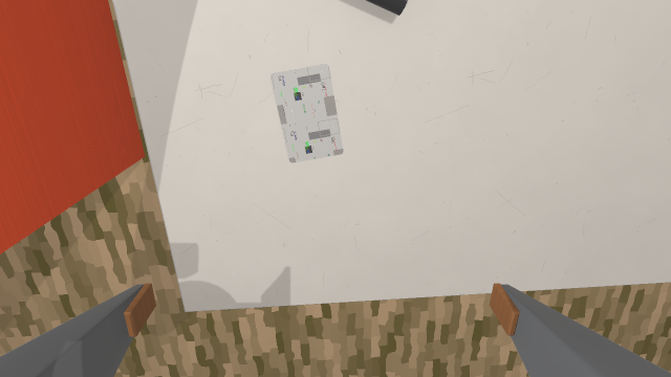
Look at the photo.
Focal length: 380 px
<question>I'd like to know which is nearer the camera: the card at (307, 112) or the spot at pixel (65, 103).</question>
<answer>card at (307, 112)</answer>
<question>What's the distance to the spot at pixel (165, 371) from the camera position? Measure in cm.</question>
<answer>141</answer>
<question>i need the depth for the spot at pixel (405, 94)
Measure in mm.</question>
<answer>356</answer>
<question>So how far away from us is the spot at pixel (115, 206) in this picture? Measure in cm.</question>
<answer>116</answer>
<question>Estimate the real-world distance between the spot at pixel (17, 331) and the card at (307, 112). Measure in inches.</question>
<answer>61</answer>
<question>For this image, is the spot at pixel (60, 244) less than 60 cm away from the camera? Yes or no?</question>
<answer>No</answer>
